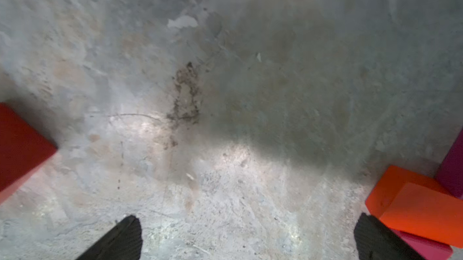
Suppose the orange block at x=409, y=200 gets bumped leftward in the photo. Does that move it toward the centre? yes
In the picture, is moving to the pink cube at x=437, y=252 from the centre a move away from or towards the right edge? towards
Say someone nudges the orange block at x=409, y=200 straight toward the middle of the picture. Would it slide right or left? left
